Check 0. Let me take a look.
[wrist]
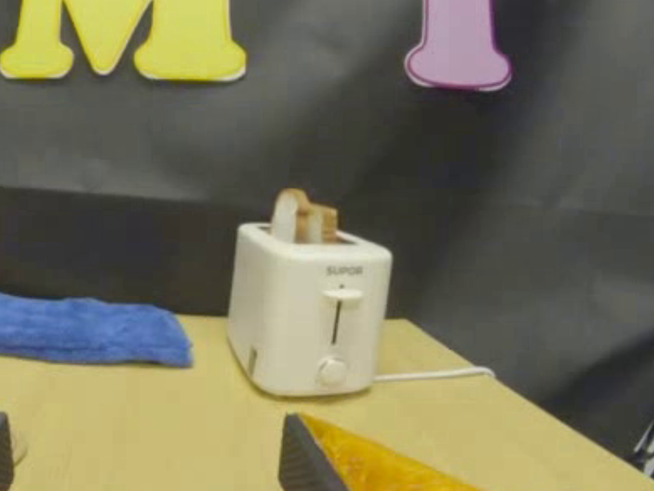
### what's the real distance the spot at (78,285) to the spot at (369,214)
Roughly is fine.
~41cm

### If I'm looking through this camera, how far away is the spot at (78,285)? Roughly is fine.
~71cm

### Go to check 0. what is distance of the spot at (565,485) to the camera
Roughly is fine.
~36cm

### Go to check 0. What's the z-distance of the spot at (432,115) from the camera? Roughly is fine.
~72cm

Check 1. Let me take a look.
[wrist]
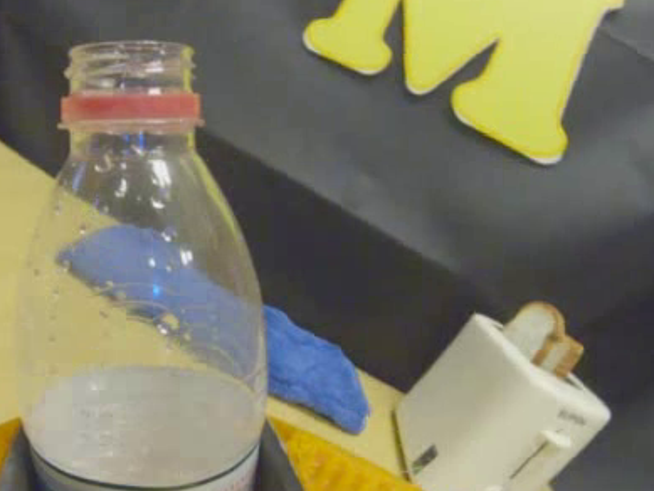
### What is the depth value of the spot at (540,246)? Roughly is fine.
~64cm

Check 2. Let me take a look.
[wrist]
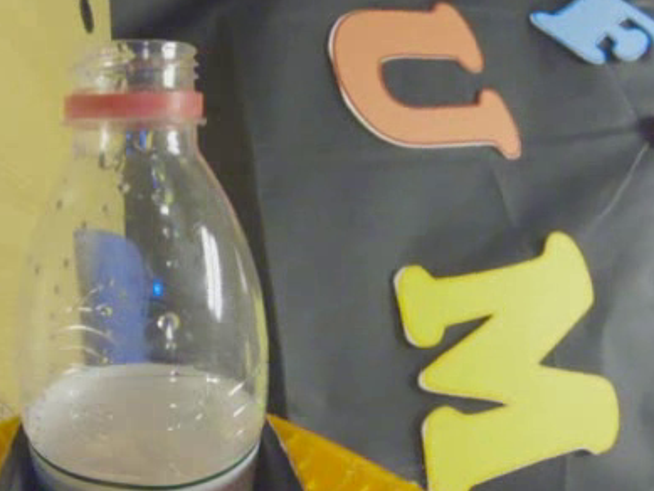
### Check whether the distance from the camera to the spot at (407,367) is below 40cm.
no

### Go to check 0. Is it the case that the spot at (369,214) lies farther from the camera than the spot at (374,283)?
yes

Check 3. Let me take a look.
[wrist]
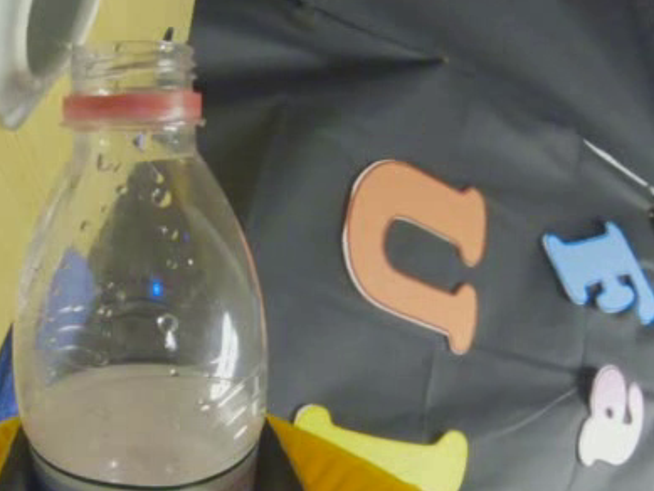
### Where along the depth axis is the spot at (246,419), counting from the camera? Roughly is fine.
~12cm

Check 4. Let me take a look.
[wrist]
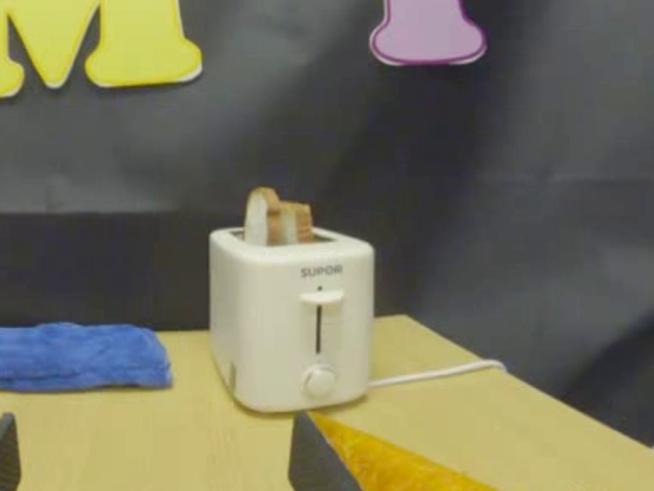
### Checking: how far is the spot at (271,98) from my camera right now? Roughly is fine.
~65cm

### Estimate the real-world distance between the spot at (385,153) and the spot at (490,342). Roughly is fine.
~31cm

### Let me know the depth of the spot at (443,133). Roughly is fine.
~68cm

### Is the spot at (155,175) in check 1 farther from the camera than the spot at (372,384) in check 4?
no

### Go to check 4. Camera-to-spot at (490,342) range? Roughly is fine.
~71cm

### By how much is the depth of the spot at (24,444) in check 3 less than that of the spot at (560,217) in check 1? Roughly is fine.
52cm

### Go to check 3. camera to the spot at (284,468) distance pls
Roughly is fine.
~12cm

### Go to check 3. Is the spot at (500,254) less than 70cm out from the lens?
no

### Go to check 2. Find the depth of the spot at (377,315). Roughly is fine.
~69cm

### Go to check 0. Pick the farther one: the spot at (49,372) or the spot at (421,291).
the spot at (421,291)

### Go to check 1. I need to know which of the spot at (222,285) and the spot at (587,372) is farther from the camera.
the spot at (587,372)

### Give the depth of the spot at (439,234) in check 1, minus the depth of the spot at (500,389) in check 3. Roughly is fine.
-18cm

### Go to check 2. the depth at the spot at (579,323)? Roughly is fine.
~70cm

